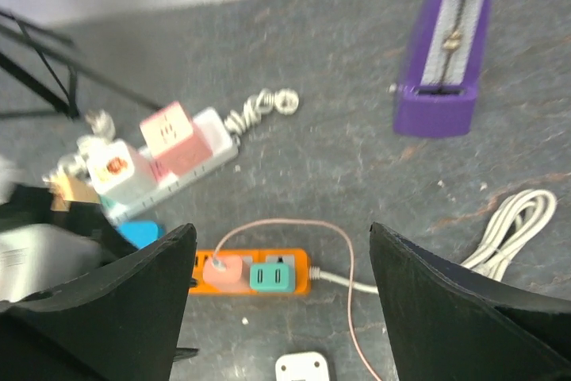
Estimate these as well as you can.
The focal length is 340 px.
> Is the teal plug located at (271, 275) more than 1 cm wide? Return JSON.
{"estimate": true}
> Imagine sliding the orange power strip located at (260, 255) to where the teal plug located at (271, 275) is: how far left/right, up/down and forward/back does it go, by the camera's axes? Measure in centimetres. Roughly is fine. Count left and down and forward as positive. Return JSON.
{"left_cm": -2, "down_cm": 1, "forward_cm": -6}
